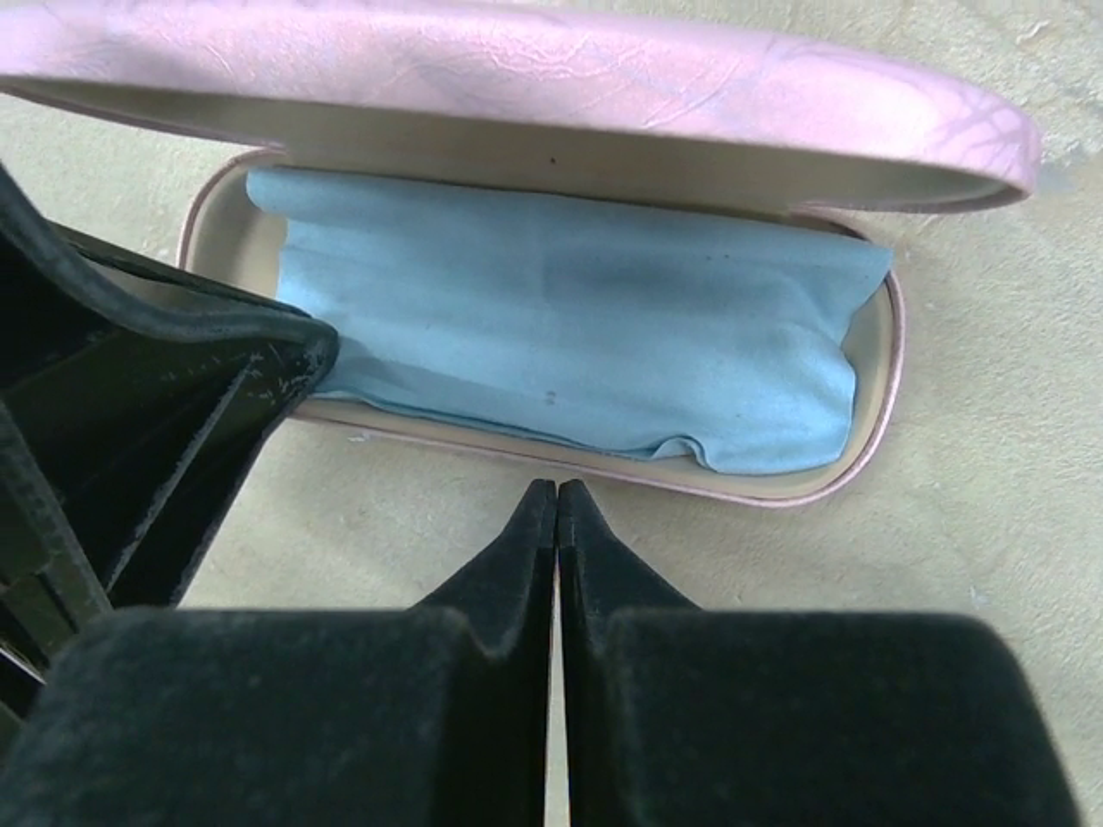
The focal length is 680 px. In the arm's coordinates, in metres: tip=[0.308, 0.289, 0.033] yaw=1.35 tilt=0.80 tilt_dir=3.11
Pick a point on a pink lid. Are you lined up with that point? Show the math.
Pink lid: pixel (905, 136)
Going straight down, the gripper lands at: (574, 477)
Error right in the picture ≈ 0.053 m
Error up in the picture ≈ 0.056 m
Picture right, in the arm's axes = (cos(yaw), sin(yaw)) = (cos(1.35), sin(1.35)) = (0.219, 0.976)
Picture up, in the arm's axes = (-sin(yaw), cos(yaw)) = (-0.976, 0.219)
Move = error right · picture right + error up · picture up = 0.053 · (0.219, 0.976) + 0.056 · (-0.976, 0.219) = (-0.043, 0.064) m
Target = tip + move = (0.308, 0.289) + (-0.043, 0.064) = (0.265, 0.353) m
Distance to move = √((-0.043)² + 0.064²) = 0.077 m
Lined up (within 0.02 m)? 0.077 ≥ 0.02, so no
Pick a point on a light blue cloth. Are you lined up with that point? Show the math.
Light blue cloth: pixel (610, 328)
Going straight down, the gripper lands at: (574, 477)
Error right in the picture ≈ 0.010 m
Error up in the picture ≈ 0.036 m
Picture right, in the arm's axes = (cos(yaw), sin(yaw)) = (cos(1.35), sin(1.35)) = (0.219, 0.976)
Picture up, in the arm's axes = (-sin(yaw), cos(yaw)) = (-0.976, 0.219)
Move = error right · picture right + error up · picture up = 0.010 · (0.219, 0.976) + 0.036 · (-0.976, 0.219) = (-0.033, 0.018) m
Target = tip + move = (0.308, 0.289) + (-0.033, 0.018) = (0.275, 0.307) m
Distance to move = √((-0.033)² + 0.018²) = 0.038 m
Lined up (within 0.02 m)? 0.038 ≥ 0.02, so no
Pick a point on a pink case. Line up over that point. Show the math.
Pink case: pixel (645, 111)
Going straight down, the gripper lands at: (574, 477)
Error right in the picture ≈ 0.024 m
Error up in the picture ≈ 0.060 m
Picture right, in the arm's axes = (cos(yaw), sin(yaw)) = (cos(1.35), sin(1.35)) = (0.219, 0.976)
Picture up, in the arm's axes = (-sin(yaw), cos(yaw)) = (-0.976, 0.219)
Move = error right · picture right + error up · picture up = 0.024 · (0.219, 0.976) + 0.060 · (-0.976, 0.219) = (-0.053, 0.037) m
Target = tip + move = (0.308, 0.289) + (-0.053, 0.037) = (0.255, 0.326) m
Distance to move = √((-0.053)² + 0.037²) = 0.065 m
Already lined up (within 0.02 m)? 0.065 ≥ 0.02, so no
